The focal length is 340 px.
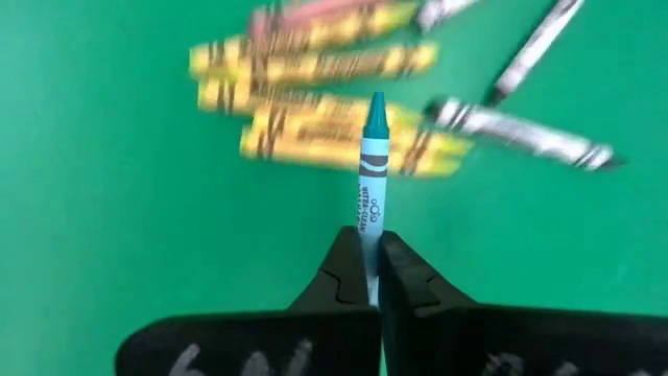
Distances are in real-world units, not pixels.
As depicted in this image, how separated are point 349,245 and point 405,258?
0.050 feet

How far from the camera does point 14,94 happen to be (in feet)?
0.429

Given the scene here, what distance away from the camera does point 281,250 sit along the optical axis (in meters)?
0.142

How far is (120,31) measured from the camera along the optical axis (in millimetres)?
132

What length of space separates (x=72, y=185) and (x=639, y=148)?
9.48 inches

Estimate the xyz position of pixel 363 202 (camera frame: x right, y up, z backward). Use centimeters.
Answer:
(0.8, -0.4, -9.7)

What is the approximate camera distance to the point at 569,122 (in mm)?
146

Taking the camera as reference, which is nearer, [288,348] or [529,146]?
[288,348]

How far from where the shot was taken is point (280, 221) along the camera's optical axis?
5.57 inches

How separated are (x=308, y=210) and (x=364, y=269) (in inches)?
2.72

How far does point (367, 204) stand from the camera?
0.318 ft

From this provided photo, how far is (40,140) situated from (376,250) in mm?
138

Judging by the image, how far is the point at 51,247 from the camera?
0.134m

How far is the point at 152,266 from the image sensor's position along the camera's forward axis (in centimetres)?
13.9

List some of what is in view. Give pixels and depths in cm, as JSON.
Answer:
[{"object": "blue crayon", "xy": [372, 171], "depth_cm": 9.6}]

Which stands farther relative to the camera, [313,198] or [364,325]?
[313,198]

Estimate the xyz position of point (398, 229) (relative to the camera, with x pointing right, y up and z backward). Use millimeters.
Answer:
(26, -17, -142)
